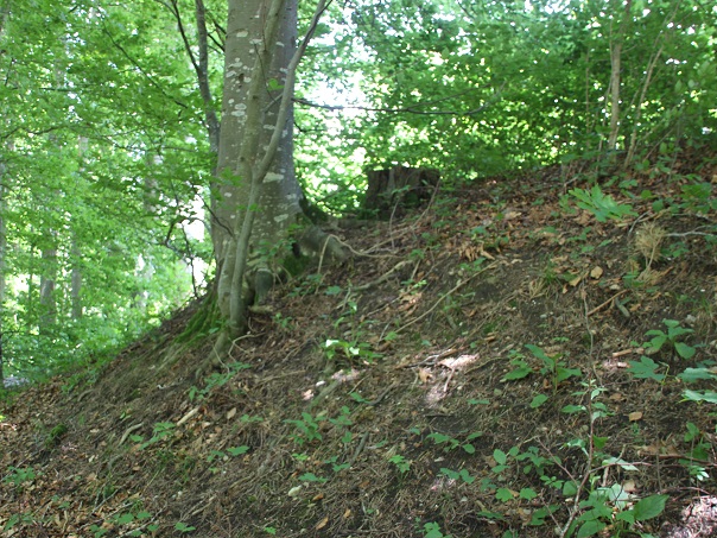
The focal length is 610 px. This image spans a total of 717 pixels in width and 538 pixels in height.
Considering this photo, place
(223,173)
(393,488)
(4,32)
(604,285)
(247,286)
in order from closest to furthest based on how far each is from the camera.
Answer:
(393,488)
(604,285)
(223,173)
(247,286)
(4,32)

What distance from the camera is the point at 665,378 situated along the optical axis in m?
3.13

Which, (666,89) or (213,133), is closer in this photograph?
(666,89)

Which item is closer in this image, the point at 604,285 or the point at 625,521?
the point at 625,521

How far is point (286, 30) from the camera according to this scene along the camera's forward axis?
596cm

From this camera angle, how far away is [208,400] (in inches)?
186

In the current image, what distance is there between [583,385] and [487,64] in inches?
139

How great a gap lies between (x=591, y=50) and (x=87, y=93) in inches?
215

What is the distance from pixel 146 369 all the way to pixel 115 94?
2.95 metres

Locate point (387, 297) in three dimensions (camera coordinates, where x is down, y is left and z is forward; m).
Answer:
(0.23, -0.23, 4.92)

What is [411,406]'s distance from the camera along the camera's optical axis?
367 cm

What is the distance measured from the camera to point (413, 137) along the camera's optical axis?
6.92m

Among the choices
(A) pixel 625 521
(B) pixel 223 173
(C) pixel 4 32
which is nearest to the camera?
(A) pixel 625 521

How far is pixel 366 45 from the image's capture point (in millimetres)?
7533

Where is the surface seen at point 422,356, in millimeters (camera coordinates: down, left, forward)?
(584, -420, 4099)

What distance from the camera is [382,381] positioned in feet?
13.2

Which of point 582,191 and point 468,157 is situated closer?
point 582,191

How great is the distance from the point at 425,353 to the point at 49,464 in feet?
11.0

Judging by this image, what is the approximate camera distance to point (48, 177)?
909cm

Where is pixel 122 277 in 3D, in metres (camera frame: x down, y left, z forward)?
(0.20, 5.55, 14.31)

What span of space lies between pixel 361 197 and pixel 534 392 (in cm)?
377

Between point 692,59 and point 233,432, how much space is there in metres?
4.62

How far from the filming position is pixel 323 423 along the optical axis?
3.92 m
